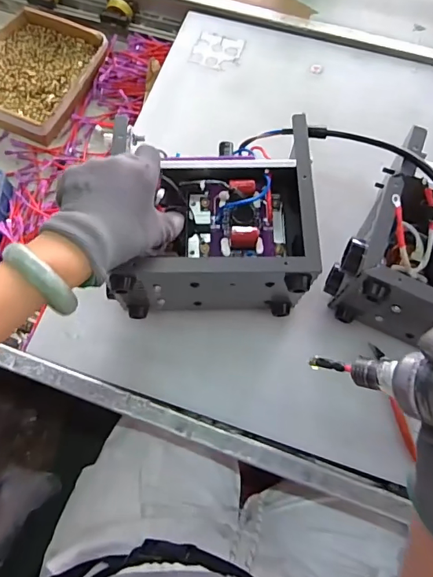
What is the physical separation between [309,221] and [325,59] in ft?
1.256

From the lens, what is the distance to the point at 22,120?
26.84 inches

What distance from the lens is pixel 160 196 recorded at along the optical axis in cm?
42.7

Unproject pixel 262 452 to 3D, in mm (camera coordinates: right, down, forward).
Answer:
(49, 168, 508)

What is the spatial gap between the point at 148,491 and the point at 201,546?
0.095 meters

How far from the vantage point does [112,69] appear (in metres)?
0.714

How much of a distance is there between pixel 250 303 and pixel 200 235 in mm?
134

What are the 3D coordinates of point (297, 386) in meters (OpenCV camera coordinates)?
(0.094, 0.109, 0.544)

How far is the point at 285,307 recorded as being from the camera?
53.1 centimetres

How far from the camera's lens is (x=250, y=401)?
0.554m

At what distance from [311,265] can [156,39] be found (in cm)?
54.3

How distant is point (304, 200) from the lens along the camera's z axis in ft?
1.412

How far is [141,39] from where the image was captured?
2.342 feet

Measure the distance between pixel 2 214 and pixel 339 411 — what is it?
0.518 meters

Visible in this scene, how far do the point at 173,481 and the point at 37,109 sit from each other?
0.582 m

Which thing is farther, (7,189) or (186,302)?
(7,189)

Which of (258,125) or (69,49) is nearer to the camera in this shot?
(258,125)

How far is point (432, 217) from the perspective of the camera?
1.373 ft

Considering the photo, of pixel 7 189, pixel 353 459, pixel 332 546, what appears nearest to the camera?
pixel 353 459

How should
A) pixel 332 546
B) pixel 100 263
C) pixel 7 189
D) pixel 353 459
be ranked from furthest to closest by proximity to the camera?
pixel 7 189, pixel 332 546, pixel 353 459, pixel 100 263

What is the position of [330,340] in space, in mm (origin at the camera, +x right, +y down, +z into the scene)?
(133, 57, 540)

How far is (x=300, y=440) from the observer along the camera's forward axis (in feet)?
1.752

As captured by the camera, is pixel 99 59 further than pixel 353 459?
Yes
